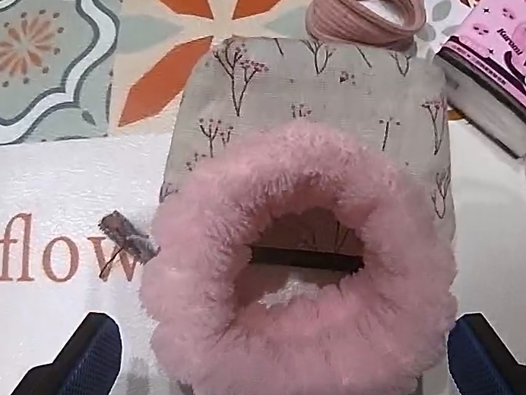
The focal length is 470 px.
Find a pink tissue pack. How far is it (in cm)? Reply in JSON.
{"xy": [511, 55], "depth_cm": 16.2}
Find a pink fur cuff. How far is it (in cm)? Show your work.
Location: (337, 350)
Edge pixels: (156, 328), (436, 227)
Apparent size = sqrt((436 - 156)**2 + (328 - 227)**2) = 298 px
Actual size ~ 6.8 cm
Depth = focal length * actual size / apparent size = 470 * 6.8 / 298 = 10.7 cm
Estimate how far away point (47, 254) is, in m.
0.150
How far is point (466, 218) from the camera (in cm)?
16.8
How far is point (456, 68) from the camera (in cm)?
16.1
